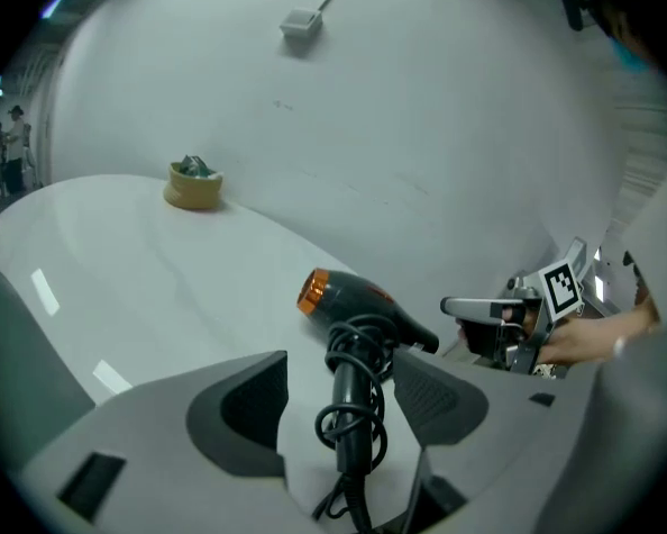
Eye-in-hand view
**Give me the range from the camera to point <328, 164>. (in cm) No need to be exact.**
43 cm

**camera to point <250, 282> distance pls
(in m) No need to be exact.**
0.25 m

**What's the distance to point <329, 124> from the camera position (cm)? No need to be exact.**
38 cm

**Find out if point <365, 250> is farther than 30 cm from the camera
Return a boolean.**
true

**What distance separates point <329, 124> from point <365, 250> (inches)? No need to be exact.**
15 in

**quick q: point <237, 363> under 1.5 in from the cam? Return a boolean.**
false

